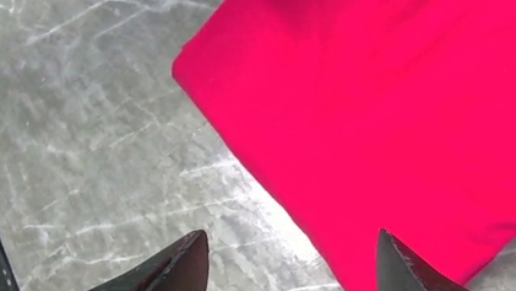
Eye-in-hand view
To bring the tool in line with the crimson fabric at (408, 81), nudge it right.
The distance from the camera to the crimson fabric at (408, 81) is thirty-one centimetres.
